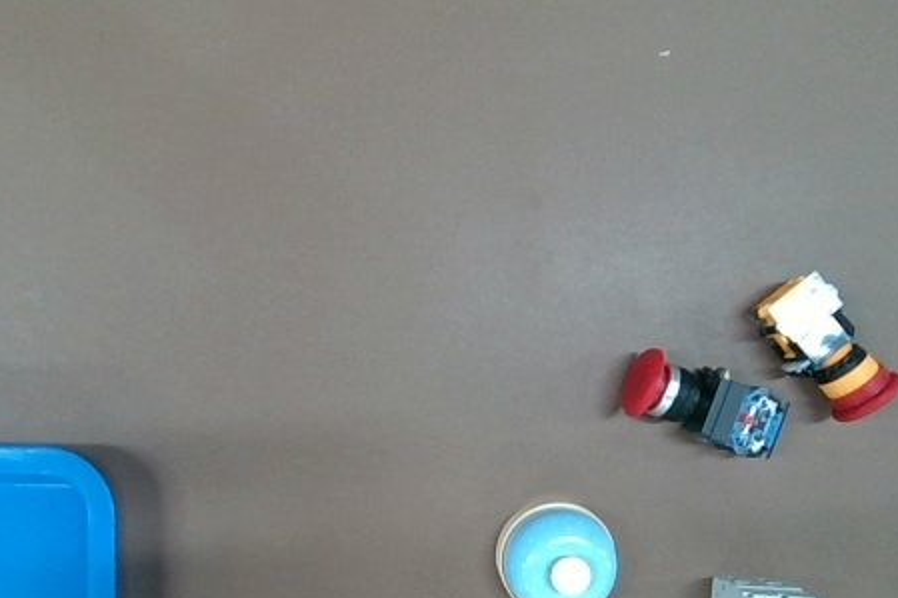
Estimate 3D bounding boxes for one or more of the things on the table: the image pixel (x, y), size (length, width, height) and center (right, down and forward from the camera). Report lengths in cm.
1. red emergency stop button: [645, 385]; [3.5, 1.6, 3.4]; [10.2, 4.4, 41.6] cm

